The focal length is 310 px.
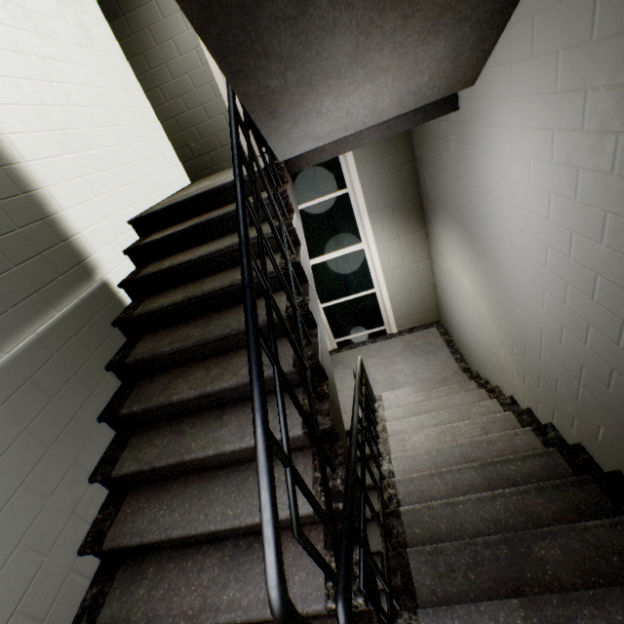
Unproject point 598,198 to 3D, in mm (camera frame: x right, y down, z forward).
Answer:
(1340, -532, 1461)

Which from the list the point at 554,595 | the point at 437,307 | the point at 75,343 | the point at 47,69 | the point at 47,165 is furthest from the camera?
the point at 437,307

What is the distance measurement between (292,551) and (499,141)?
2.75 meters

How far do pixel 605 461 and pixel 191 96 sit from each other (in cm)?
525

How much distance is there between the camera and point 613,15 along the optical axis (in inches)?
45.4

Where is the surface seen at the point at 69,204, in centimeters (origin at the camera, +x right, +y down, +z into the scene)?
(-177, -79, 228)

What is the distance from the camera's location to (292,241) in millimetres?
2330

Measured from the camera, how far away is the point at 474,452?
8.47 ft

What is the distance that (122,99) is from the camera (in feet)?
10.9

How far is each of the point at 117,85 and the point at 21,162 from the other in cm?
194

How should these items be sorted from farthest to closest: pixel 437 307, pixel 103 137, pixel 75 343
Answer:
pixel 437 307, pixel 103 137, pixel 75 343

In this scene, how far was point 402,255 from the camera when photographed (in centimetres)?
496

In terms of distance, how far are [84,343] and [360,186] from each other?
3.73 metres

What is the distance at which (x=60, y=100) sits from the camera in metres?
2.48

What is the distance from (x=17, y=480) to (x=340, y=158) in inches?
176

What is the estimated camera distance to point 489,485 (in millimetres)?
2205

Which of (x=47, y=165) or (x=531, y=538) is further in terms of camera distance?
(x=47, y=165)

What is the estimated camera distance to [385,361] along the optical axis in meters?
5.24

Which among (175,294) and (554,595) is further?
(175,294)

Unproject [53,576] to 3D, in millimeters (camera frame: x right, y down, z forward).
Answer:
(-1280, 1309, 1543)

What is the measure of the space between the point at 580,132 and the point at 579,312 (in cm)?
97

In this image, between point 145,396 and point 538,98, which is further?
point 145,396

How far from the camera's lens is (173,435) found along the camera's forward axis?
190cm
